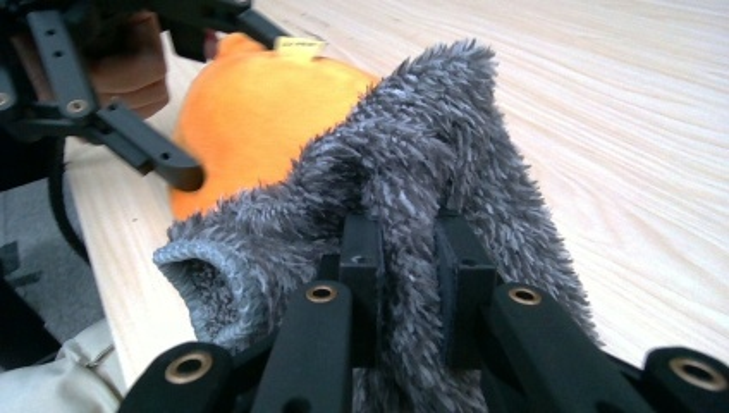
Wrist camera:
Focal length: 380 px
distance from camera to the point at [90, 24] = 16.0 cm
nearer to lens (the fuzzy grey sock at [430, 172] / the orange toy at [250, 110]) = the fuzzy grey sock
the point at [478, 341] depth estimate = 7.2 cm
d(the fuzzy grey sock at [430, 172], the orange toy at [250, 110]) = 8.8 cm
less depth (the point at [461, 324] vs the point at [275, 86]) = the point at [461, 324]
